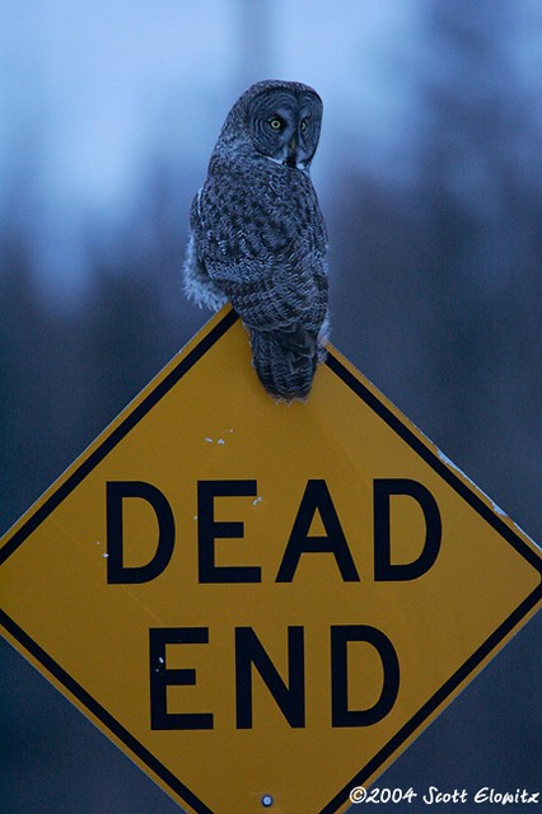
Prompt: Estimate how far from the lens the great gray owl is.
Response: About 253 cm.

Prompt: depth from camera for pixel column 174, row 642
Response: About 240 cm.

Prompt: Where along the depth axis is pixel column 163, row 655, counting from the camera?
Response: About 240 cm.

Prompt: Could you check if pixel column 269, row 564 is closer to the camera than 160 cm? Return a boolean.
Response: False

